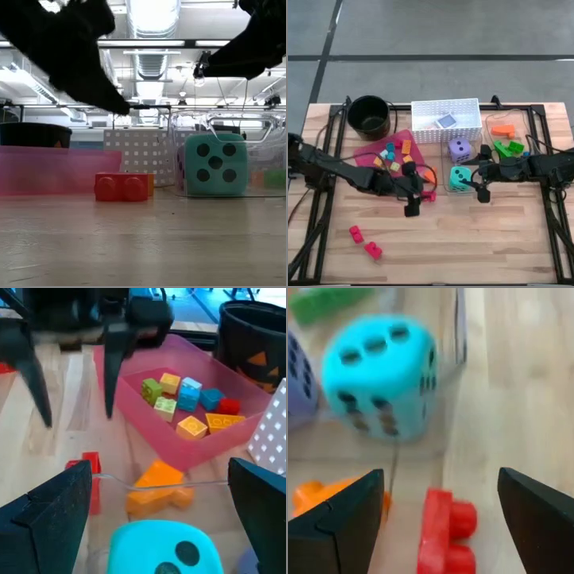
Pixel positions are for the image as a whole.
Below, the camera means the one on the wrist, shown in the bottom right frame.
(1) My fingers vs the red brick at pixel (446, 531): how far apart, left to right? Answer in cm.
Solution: right 0.8 centimetres
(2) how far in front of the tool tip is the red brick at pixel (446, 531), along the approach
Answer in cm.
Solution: 4.4 centimetres
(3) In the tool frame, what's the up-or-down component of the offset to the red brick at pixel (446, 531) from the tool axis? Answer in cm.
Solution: down 6.6 centimetres
